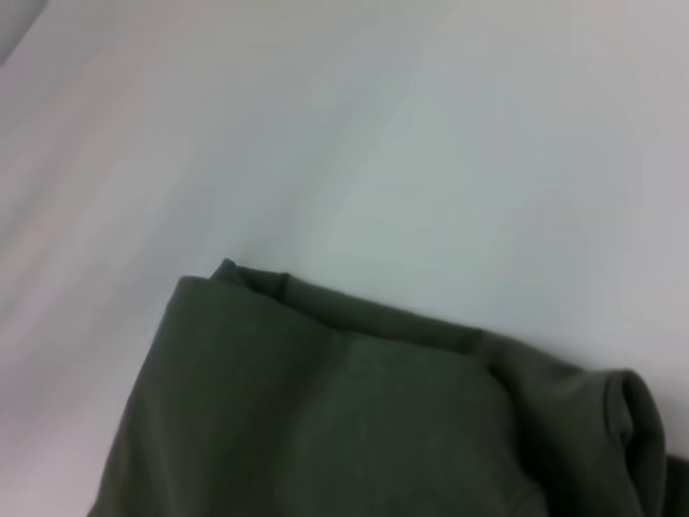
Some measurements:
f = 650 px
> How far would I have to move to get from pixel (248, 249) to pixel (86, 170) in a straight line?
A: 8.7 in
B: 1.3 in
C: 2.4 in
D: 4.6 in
A: 8.7 in
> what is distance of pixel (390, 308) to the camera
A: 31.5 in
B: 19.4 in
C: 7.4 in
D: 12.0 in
D: 12.0 in
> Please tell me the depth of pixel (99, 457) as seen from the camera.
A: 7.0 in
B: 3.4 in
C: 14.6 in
C: 14.6 in
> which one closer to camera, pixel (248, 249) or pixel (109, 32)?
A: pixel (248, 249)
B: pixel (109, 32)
A: pixel (248, 249)
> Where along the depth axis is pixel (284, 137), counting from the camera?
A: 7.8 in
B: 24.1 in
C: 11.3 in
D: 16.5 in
D: 16.5 in
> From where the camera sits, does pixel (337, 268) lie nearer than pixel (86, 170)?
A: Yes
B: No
A: Yes
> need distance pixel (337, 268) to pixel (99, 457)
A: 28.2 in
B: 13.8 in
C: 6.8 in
C: 6.8 in
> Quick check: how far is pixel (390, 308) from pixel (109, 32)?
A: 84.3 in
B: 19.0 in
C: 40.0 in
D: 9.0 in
B: 19.0 in
